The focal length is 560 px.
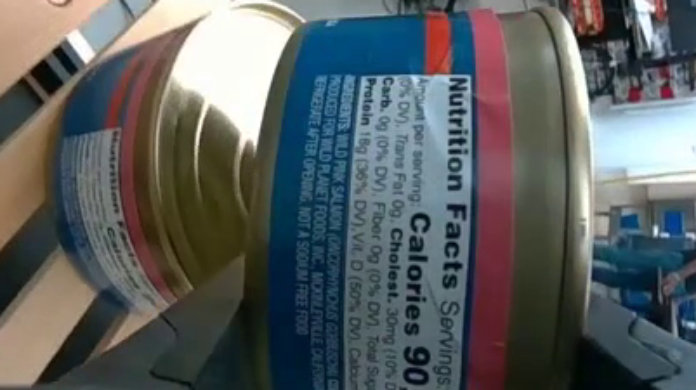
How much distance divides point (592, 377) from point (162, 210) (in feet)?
0.273

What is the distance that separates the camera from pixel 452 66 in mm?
82

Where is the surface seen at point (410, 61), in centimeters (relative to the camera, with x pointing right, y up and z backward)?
(0.9, 2.0, -8.3)

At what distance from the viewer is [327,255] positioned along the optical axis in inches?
3.09

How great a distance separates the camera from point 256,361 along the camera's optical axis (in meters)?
0.082

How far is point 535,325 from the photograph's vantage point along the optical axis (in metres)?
0.075

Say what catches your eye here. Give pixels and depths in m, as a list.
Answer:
- can (419,229): 0.077 m

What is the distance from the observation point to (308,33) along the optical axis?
9.1cm

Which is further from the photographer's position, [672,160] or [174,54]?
[672,160]

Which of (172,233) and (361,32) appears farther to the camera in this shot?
(172,233)

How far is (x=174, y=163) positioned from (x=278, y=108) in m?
0.043

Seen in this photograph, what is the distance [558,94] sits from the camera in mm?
78

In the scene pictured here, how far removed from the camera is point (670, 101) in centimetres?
569.9

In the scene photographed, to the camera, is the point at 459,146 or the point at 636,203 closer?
the point at 459,146

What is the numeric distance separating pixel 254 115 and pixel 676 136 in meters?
6.473

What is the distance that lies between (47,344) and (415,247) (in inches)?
4.02

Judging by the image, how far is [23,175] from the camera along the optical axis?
5.07 inches

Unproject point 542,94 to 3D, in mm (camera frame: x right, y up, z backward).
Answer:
(27, 14, -79)
